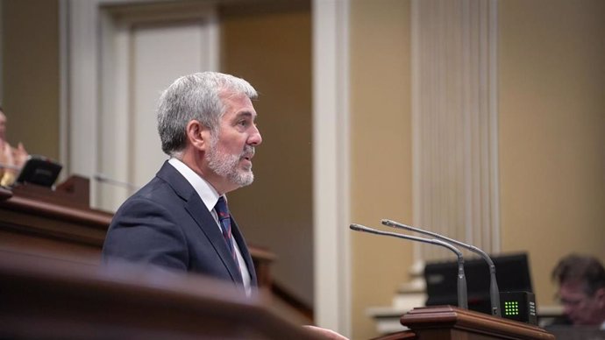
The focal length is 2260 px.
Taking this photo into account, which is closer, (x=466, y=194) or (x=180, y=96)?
(x=180, y=96)

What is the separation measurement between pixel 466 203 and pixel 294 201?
5.96 metres

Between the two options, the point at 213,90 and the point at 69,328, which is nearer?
the point at 69,328

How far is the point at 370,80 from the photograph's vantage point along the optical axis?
47.9ft

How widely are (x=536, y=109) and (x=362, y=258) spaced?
148 cm

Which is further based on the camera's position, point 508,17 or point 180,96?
point 508,17

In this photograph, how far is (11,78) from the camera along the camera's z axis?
53.4 feet

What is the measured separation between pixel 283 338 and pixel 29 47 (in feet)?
41.5

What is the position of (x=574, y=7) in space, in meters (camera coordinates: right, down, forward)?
(1.69, -1.01, 14.00)

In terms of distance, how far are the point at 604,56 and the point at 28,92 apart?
4510 mm

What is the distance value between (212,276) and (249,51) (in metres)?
13.1

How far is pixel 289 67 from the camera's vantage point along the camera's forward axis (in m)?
20.0

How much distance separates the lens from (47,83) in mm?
16172

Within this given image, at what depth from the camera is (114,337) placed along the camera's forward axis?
119 inches

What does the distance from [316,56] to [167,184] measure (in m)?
8.52

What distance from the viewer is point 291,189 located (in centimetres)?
2005

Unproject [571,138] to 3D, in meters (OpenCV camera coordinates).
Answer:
(1.65, -0.20, 13.82)

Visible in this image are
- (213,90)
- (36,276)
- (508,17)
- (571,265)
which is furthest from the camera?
(508,17)

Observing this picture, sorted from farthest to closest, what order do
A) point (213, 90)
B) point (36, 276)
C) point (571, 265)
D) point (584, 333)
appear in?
point (571, 265), point (584, 333), point (213, 90), point (36, 276)

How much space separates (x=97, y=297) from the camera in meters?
2.91

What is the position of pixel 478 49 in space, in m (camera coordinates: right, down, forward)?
(1.12, -0.77, 14.34)

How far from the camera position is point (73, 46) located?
53.0ft

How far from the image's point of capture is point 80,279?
2.82 metres
